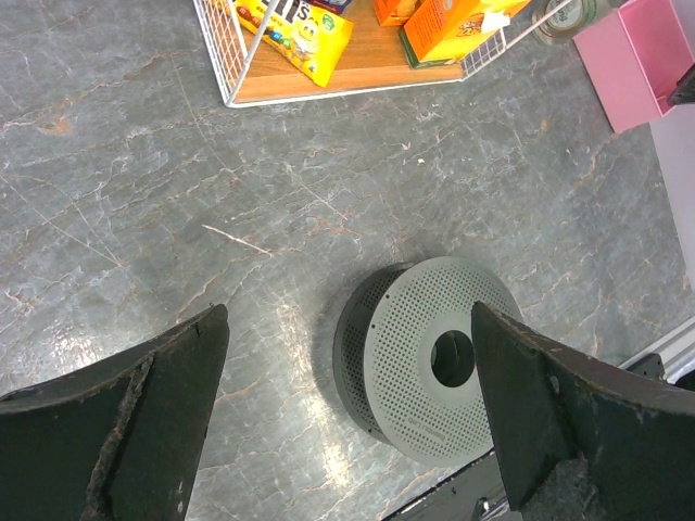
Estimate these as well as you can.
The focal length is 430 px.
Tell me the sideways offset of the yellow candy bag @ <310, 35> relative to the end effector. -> About 38 mm to the left, I think.
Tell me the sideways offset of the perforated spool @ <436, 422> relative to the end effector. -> About 78 mm to the right, I think.
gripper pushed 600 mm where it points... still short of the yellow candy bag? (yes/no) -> no
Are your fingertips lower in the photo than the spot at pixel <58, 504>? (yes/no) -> No.
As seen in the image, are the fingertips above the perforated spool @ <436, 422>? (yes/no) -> Yes.
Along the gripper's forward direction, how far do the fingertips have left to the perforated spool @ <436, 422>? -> Estimated 58 mm.
